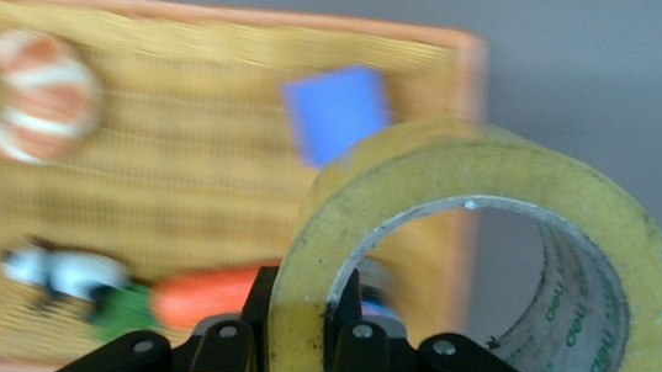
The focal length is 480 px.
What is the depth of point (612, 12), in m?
0.387
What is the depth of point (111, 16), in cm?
32.8
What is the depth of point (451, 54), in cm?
33.2
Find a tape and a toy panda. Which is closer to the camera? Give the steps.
Tape: pixel (599, 336), depth ≈ 13.7 cm
Toy panda: pixel (81, 275), depth ≈ 37.6 cm
Depths: 13.7 < 37.6
Closer to the camera: tape
